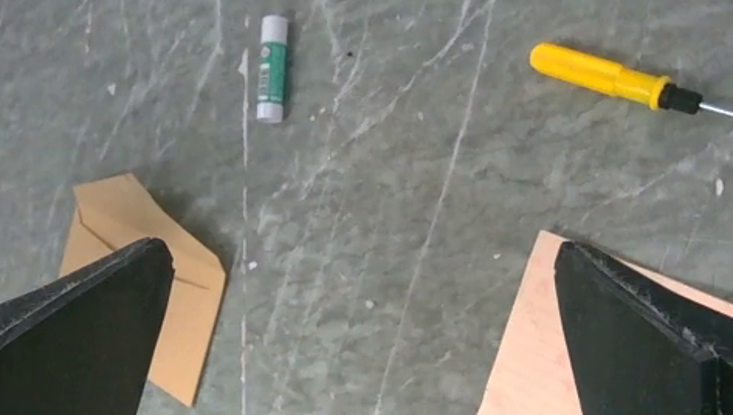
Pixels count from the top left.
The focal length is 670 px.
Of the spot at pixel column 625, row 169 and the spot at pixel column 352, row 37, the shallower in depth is the spot at pixel column 625, row 169.
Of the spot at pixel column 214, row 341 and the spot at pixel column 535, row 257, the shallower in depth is the spot at pixel column 535, row 257.
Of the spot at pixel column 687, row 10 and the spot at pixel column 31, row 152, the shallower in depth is the spot at pixel column 687, row 10.
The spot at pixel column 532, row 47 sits 407 mm from the camera.
